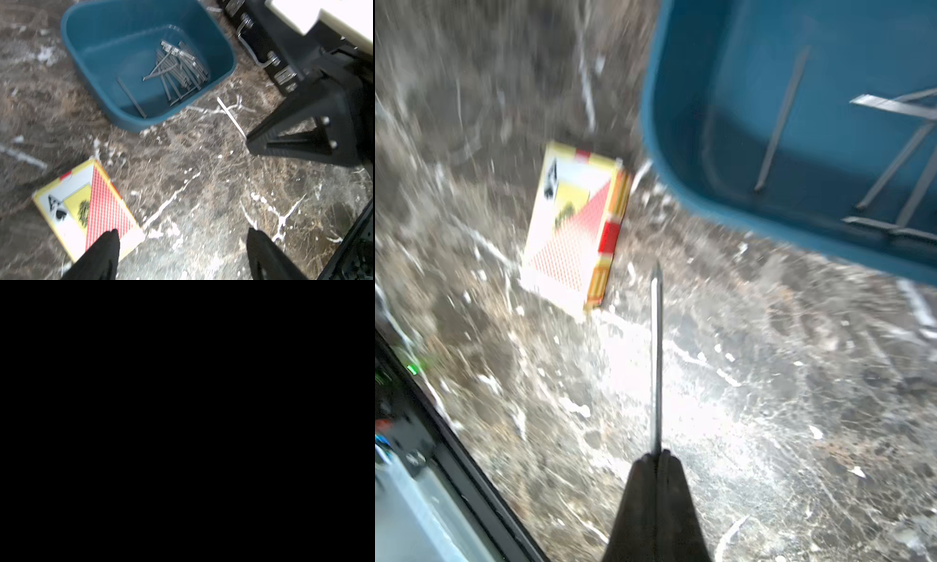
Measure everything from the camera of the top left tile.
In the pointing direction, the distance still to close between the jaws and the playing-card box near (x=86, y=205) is 81 mm.
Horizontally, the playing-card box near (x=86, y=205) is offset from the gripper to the left.
